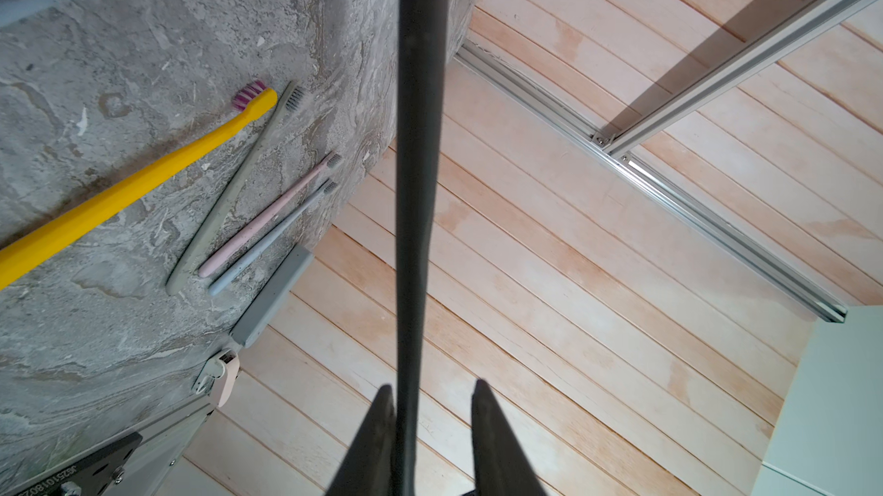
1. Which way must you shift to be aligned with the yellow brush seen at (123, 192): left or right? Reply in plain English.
Aligning the TCP with the yellow brush seen at (123, 192) requires a shift to the left.
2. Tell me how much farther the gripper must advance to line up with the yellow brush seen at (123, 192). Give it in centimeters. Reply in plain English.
Along where the gripper points, the separation between its tips and the yellow brush seen at (123, 192) is 9.0 cm.
